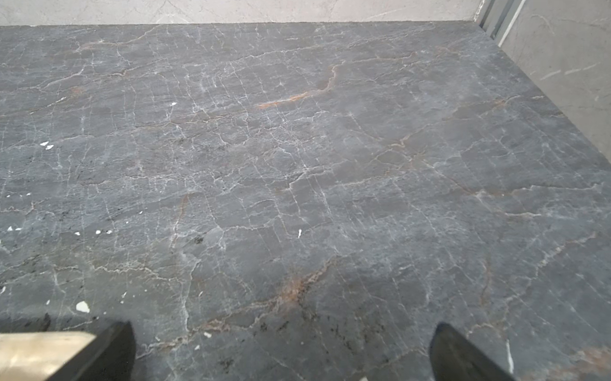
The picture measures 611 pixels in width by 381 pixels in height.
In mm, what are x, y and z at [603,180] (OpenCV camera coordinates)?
(230, -9, 257)

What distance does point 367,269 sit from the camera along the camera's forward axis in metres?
0.20

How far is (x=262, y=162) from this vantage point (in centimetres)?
24.3

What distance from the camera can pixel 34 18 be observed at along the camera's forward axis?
360mm

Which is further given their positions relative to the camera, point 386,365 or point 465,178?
point 465,178

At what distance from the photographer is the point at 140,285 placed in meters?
0.18

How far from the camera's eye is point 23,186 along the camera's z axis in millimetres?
213

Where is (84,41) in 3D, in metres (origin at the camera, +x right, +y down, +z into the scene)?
(-0.269, -0.170, 0.334)

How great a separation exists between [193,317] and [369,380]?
0.322ft

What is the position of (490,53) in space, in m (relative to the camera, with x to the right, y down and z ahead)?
(0.216, -0.152, 0.363)

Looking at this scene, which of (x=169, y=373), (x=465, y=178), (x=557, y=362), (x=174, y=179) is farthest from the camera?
(x=465, y=178)

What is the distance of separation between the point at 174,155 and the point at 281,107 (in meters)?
0.11

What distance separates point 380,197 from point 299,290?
8.9 centimetres

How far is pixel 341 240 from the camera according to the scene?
0.683 feet

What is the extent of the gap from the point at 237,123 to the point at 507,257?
0.731 feet

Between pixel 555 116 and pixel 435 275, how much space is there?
0.716 feet

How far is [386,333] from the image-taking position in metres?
0.18

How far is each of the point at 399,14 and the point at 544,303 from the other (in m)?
0.37

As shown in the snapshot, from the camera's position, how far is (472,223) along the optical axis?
0.23 m

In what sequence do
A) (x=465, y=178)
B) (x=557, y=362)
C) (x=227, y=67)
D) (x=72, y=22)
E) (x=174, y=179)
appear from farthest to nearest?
(x=72, y=22)
(x=227, y=67)
(x=465, y=178)
(x=174, y=179)
(x=557, y=362)

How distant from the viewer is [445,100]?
12.04 inches

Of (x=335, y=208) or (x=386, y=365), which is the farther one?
(x=335, y=208)
